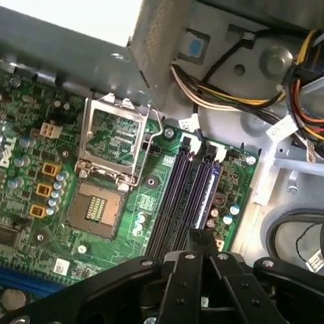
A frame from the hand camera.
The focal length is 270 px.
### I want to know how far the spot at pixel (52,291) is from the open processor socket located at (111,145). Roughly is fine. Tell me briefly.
Around 5 in.

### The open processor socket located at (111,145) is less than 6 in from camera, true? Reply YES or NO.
NO.

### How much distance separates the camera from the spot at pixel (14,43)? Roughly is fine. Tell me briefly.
It's about 5 in away.

